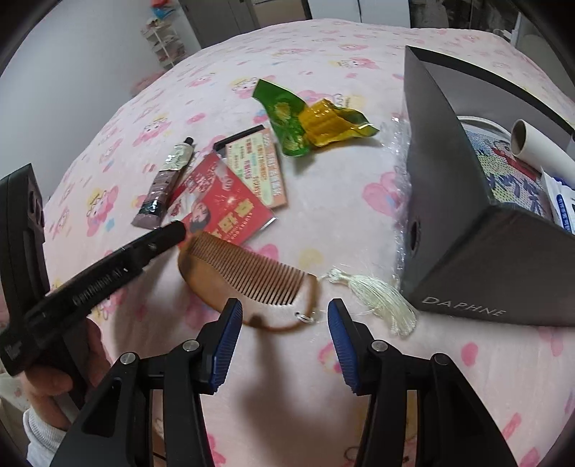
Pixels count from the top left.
(1) The wooden comb at <248, 273> is further than point <289, 383> by how much? (in inches) Use a full sentence.
Solution: Along the optical axis, the wooden comb at <248, 273> is offset behind point <289, 383> by 1.2 inches.
(2) I'd like the distance from the camera to the open dark grey box at <464, 230>. (in inches) Use a full sentence.
Solution: Along the camera's viewing axis, the open dark grey box at <464, 230> is 2.2 inches out.
(3) Relative to the camera, is point <329, 133> nearer than the cream tassel at <374, 298>? (Y/N)
Solution: N
(4) Estimate the true distance between the cream tassel at <374, 298> and the wooden comb at <248, 273>. (in inches) Use a full sentence.
Solution: The 3D distance between the cream tassel at <374, 298> and the wooden comb at <248, 273> comes to 3.5 inches.
(5) Find which of point <437, 259> and the pink cartoon-print blanket at <323, 223> lies farther from the camera. Use a full sentence.
Solution: Of point <437, 259> and the pink cartoon-print blanket at <323, 223>, the camera is farther from the pink cartoon-print blanket at <323, 223>.
(6) I want to know how far point <385, 424> is from the camera. (in inches) Use a full sentence.
Solution: Point <385, 424> sits 1.6 inches from the camera.
(7) Tell me the distance from the camera to point <220, 411>. (in inches) Use a full sentence.
Solution: Relative to the camera, point <220, 411> sits at a depth of 4.7 inches.
